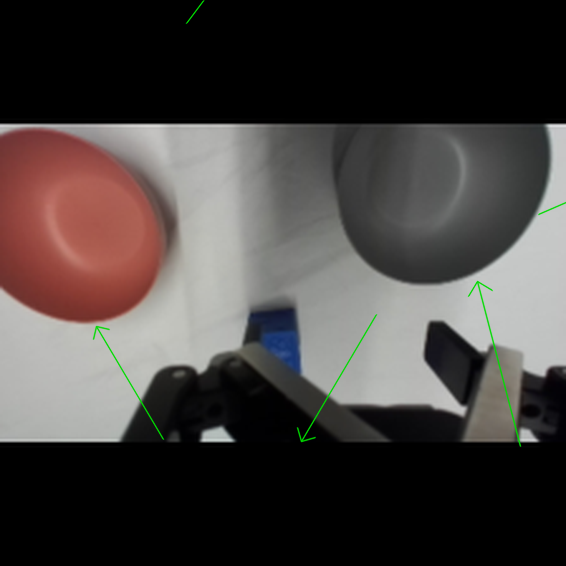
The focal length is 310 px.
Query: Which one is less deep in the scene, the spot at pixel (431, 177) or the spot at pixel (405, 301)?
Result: The spot at pixel (431, 177).
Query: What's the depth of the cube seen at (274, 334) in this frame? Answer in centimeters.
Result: 32.5 cm.
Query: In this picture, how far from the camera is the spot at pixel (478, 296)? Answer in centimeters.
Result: 36.6 cm.
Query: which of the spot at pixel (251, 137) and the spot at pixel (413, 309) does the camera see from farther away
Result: The spot at pixel (413, 309).
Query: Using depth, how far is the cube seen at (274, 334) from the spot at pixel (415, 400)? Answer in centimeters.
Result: 24.0 cm.
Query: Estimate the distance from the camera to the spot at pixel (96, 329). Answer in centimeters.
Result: 38.0 cm.
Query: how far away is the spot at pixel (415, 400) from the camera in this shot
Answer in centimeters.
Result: 42.2 cm.
